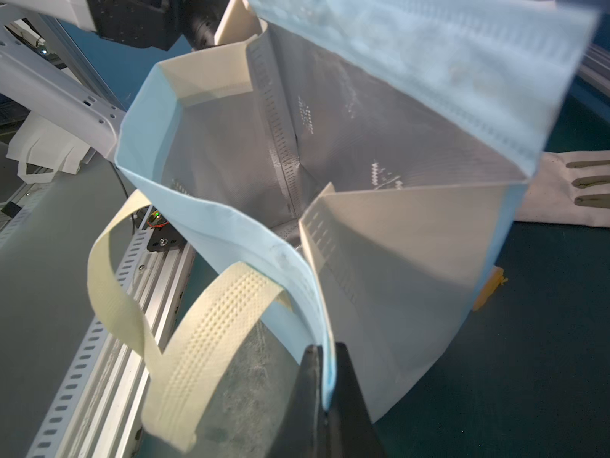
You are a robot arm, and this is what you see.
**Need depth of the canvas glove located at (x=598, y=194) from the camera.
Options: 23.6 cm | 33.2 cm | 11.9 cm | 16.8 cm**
33.2 cm

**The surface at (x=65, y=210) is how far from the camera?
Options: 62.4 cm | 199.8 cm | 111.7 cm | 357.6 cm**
62.4 cm

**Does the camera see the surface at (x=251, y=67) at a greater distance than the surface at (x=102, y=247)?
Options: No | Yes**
Yes

